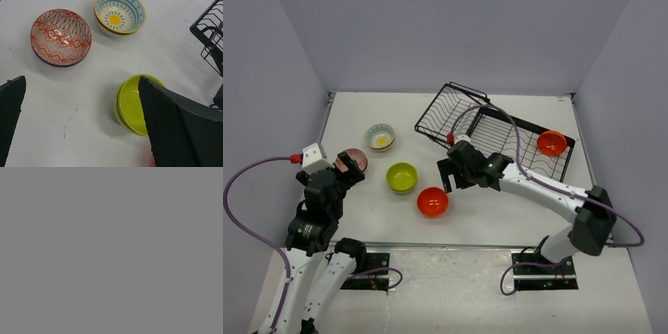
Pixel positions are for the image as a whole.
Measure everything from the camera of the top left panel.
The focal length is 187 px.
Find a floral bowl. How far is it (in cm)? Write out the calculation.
Position in the image: (120, 11)
Opposite edges: (94, 11), (145, 11)
Size in the image = 145 - 94 = 51 px
Real size ≈ 12.3 cm
Distance = focal length · real size / size in the image = 187 · 12.3 / 51 = 45.1 cm
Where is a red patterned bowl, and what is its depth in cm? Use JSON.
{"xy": [62, 37], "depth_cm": 41.0}
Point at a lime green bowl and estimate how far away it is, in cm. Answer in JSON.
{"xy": [135, 105], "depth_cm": 38.3}
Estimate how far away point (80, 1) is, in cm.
49.4
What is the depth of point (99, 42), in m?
0.460
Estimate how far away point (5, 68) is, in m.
0.385
